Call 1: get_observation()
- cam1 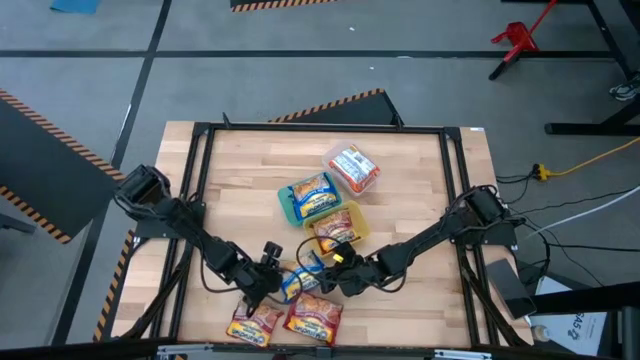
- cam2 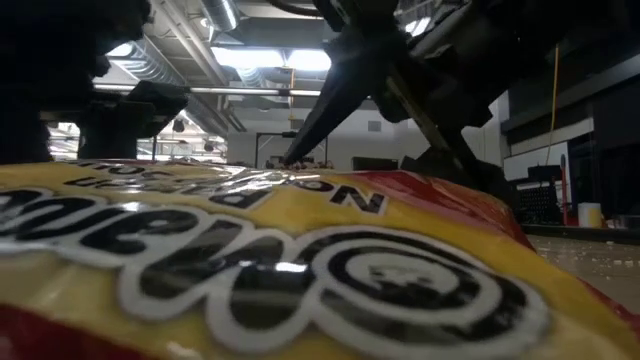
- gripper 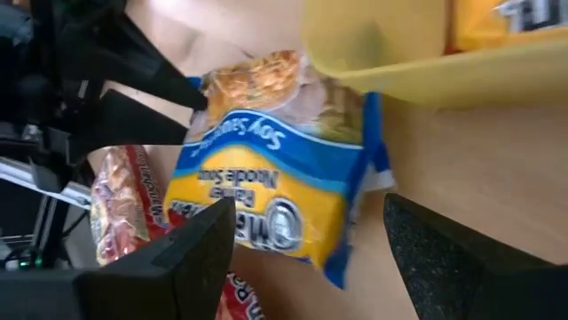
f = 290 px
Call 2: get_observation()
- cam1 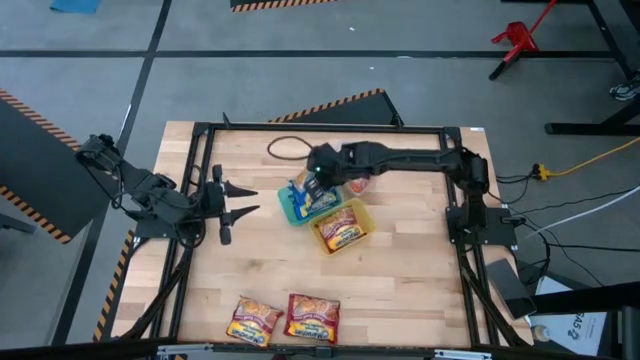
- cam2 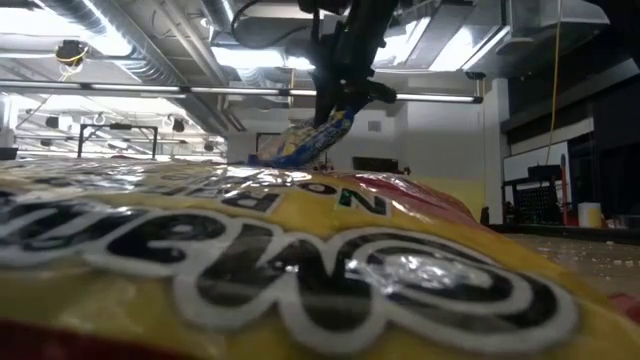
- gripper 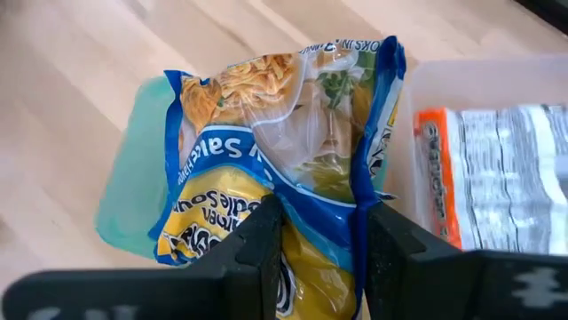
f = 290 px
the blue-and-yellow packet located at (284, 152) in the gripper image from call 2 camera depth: 4 inches
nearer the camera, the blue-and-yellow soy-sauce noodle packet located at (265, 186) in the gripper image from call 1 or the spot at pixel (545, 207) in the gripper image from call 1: The spot at pixel (545, 207) in the gripper image from call 1
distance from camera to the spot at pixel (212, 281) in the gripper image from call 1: 3 inches
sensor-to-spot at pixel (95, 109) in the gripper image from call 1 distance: 8 inches
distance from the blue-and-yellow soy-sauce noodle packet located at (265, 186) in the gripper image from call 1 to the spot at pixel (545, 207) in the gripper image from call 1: 4 inches
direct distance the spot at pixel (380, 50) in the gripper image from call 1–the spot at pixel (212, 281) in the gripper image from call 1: 5 inches
